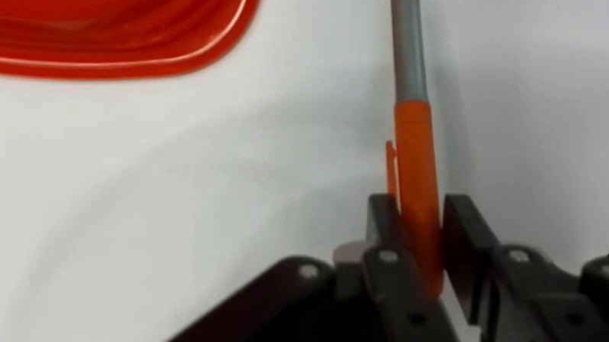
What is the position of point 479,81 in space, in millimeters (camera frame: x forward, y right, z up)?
(277, 87, 45)

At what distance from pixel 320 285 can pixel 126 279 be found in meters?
0.225

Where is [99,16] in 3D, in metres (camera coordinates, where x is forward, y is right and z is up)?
(0.262, -0.094, 0.072)

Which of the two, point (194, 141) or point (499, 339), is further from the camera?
point (194, 141)

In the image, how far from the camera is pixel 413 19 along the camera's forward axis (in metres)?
0.204

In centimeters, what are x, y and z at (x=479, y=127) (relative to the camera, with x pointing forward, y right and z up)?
(28.5, 8.9, 2.2)

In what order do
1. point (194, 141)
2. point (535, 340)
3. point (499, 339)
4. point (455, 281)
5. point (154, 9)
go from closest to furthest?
point (535, 340) < point (499, 339) < point (455, 281) < point (154, 9) < point (194, 141)

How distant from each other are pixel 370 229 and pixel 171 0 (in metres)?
0.163

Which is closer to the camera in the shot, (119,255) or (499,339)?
(499,339)

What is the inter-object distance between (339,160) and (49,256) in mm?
165

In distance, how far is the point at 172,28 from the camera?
0.867 ft

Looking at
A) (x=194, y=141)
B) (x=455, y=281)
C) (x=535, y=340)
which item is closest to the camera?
(x=535, y=340)

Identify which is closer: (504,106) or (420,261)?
(420,261)

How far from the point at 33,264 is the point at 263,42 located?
173 mm

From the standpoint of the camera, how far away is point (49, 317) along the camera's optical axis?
0.316 meters

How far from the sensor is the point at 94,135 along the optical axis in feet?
0.957

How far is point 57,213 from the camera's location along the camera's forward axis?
0.301m

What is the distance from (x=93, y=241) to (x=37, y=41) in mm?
108

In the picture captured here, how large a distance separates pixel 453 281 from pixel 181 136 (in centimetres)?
18.0

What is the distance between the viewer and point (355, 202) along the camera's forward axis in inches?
11.91

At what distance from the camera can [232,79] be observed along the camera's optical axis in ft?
0.922

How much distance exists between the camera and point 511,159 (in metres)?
0.293

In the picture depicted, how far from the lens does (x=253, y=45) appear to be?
10.81 inches
